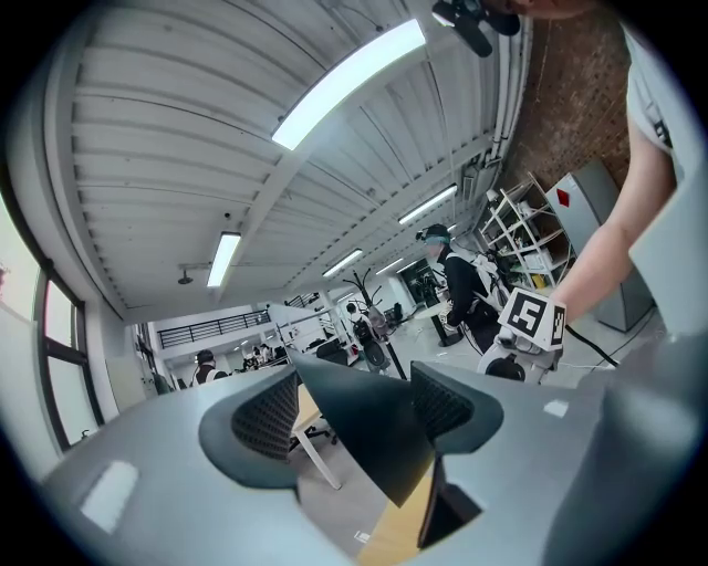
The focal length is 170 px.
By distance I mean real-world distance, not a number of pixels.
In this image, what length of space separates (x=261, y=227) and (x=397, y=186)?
2.184 m

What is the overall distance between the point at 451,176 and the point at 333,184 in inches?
95.74

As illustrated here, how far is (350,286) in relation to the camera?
4925mm

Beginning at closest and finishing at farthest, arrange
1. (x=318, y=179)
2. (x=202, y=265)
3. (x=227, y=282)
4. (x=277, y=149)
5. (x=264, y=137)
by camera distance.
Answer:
(x=264, y=137) < (x=277, y=149) < (x=318, y=179) < (x=202, y=265) < (x=227, y=282)

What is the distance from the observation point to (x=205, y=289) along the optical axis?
2540 millimetres

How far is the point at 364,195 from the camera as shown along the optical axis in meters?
2.362

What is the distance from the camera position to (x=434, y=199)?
2560 mm

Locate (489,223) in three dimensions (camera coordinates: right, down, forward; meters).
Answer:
(3.179, -1.375, 3.128)

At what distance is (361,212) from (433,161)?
146.6cm

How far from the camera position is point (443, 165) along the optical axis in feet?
7.178

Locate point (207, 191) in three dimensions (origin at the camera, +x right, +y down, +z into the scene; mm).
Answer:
(-1381, -864, 1160)

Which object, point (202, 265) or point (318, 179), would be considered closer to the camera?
point (318, 179)

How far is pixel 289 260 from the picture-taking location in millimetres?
3299

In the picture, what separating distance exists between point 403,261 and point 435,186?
2.407m

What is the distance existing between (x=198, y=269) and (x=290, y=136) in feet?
7.785

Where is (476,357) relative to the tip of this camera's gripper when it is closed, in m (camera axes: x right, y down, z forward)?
(1.828, 1.069, 1.920)

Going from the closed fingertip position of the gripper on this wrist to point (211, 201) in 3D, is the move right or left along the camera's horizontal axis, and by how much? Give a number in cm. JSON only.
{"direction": "left", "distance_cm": 143.4}

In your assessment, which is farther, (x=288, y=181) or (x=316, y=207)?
(x=316, y=207)

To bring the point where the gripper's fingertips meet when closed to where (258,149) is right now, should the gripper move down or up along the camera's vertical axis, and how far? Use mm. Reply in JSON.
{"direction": "up", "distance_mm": 1207}

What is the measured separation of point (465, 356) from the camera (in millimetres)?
2229

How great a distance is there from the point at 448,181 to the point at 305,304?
5031 mm

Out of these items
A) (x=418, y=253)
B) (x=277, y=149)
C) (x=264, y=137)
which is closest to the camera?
(x=264, y=137)

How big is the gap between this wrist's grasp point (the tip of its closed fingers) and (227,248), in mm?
2003

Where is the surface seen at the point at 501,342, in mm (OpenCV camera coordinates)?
(230, 92, 199)

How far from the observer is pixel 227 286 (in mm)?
2938

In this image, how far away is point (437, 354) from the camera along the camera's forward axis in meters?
2.834

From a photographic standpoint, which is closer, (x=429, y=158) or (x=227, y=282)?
(x=429, y=158)
